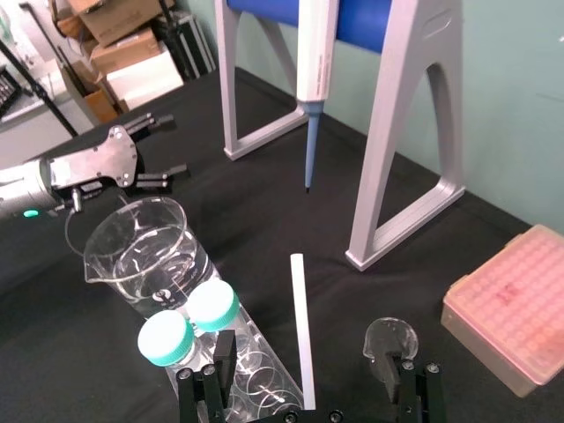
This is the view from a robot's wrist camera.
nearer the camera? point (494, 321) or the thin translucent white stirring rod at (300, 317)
the thin translucent white stirring rod at (300, 317)
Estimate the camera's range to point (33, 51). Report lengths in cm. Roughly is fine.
205 cm
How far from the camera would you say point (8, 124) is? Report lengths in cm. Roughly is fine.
104 cm
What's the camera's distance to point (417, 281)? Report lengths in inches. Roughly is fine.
14 in
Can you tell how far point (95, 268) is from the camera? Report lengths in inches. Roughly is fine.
12 in
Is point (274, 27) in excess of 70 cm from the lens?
nope
